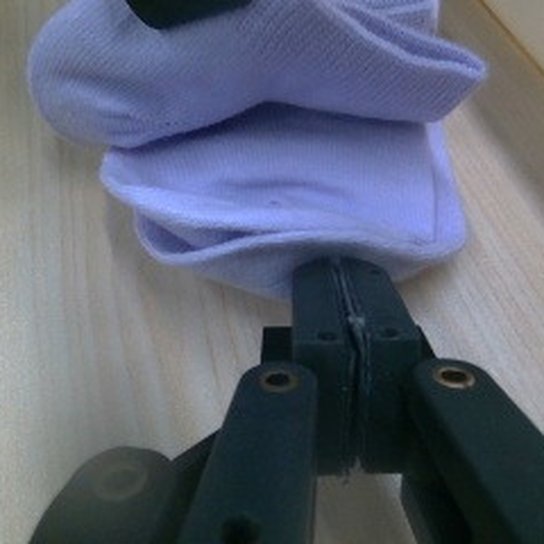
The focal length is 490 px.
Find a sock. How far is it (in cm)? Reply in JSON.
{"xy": [134, 85], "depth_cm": 10.1}
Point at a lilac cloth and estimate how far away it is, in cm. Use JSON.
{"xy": [323, 71], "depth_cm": 9.9}
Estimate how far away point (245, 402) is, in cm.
6.2
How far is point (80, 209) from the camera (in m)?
0.132
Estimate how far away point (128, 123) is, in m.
0.098
